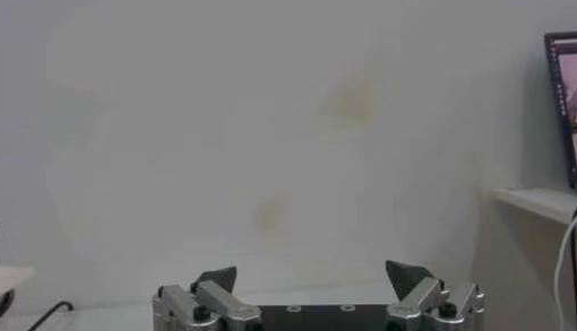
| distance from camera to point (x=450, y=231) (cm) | 66 |
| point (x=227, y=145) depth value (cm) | 62 |
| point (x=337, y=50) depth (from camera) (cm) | 61 |
